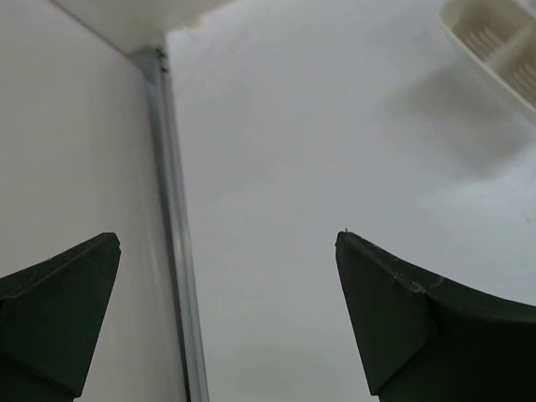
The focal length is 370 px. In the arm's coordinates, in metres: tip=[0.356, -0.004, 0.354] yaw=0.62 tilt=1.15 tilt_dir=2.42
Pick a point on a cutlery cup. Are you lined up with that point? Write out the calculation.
Cutlery cup: at (498, 31)
Spot straight below the gripper: (358, 262)
Offset right in the picture ≈ 0.147 m
Offset up in the picture ≈ 0.186 m
Picture right, in the arm's axes = (cos(yaw), sin(yaw)) = (cos(0.62), sin(0.62)) = (0.814, 0.581)
Picture up, in the arm's axes = (-sin(yaw), cos(yaw)) = (-0.581, 0.814)
Move = offset right · picture right + offset up · picture up = 0.147 · (0.814, 0.581) + 0.186 · (-0.581, 0.814) = (0.012, 0.237) m
New position = tip + move = (0.356, -0.004) + (0.012, 0.237) = (0.368, 0.233) m
Length of the move = √(0.012² + 0.237²) = 0.237 m
Lined up (within 0.02 m)? 0.237 ≥ 0.02, so no
